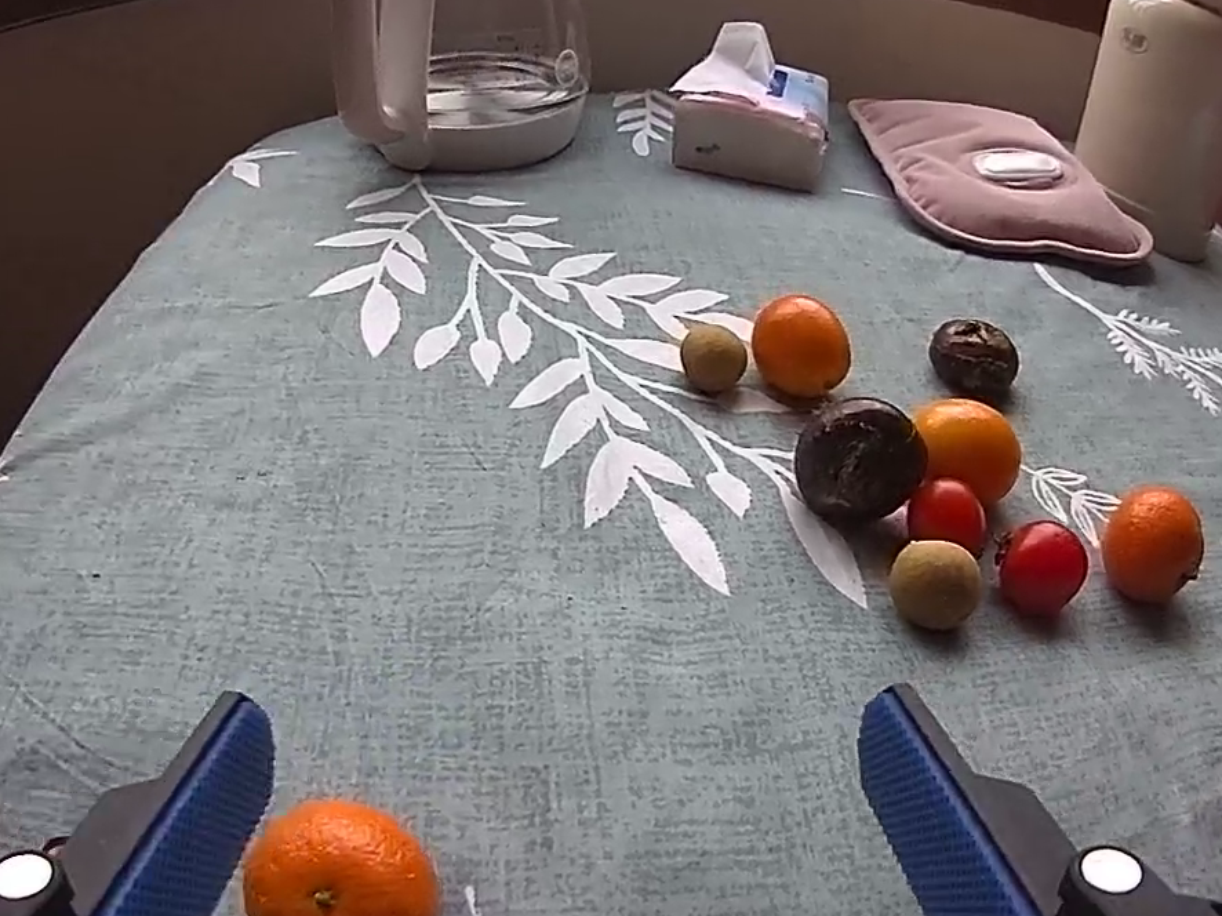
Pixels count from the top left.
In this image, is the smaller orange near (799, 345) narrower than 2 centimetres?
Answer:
No
